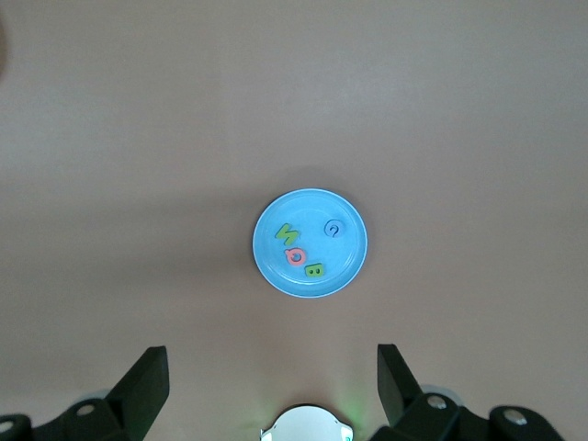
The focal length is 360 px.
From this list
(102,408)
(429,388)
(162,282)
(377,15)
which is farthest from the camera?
(429,388)

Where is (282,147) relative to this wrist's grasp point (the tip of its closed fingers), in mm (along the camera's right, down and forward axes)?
(-12, -186, 440)

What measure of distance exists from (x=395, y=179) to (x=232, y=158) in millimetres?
283

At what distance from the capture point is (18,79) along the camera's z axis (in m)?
0.57

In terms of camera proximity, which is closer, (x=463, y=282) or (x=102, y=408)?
(x=102, y=408)

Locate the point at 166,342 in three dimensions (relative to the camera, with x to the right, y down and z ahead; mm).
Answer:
(-250, 233, 684)

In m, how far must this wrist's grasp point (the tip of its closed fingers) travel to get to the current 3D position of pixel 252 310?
0.52

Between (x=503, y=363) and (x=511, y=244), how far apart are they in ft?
0.82

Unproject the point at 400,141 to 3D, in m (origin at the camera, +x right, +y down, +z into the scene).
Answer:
(0.177, -0.138, 0.605)

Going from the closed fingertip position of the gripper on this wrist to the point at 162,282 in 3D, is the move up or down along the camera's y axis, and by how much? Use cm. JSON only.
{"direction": "down", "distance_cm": 5.2}

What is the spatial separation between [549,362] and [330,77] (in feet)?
2.30

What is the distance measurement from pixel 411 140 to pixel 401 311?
32.0 centimetres

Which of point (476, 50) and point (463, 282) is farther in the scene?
point (463, 282)

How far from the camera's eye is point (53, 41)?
0.56m

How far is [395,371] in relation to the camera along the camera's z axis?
0.12m

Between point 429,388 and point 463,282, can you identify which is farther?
point 429,388

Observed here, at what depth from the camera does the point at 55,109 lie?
1.912 feet

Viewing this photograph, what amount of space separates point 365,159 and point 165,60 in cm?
36.5

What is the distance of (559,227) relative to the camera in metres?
0.64

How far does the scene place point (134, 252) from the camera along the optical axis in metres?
0.64

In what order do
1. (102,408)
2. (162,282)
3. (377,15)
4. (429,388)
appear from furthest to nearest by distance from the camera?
(429,388)
(162,282)
(377,15)
(102,408)

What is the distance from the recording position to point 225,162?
60.7 centimetres

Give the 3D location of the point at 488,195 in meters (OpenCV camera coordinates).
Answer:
(0.342, -0.047, 0.628)

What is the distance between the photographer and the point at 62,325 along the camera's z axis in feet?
2.21

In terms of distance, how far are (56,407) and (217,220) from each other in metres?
0.52

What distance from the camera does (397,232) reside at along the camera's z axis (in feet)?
2.11

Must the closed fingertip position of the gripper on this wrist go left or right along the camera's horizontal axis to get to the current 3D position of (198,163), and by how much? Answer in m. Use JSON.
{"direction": "left", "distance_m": 0.155}
